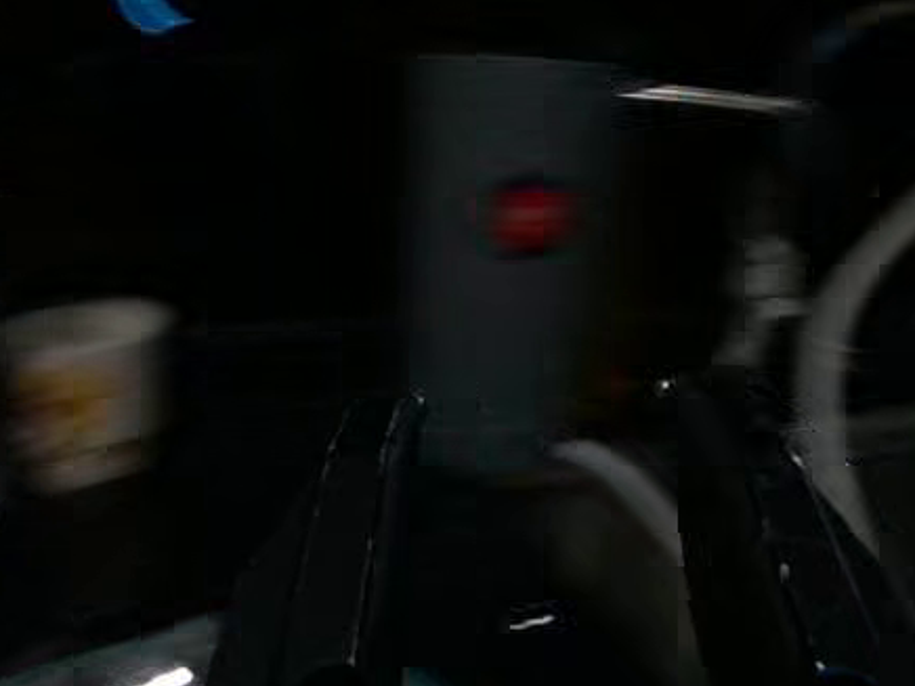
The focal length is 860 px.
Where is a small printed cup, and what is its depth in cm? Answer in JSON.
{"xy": [87, 387], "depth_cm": 45.2}
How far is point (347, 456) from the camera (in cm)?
8.1
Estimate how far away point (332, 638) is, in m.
0.068
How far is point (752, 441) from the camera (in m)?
0.085
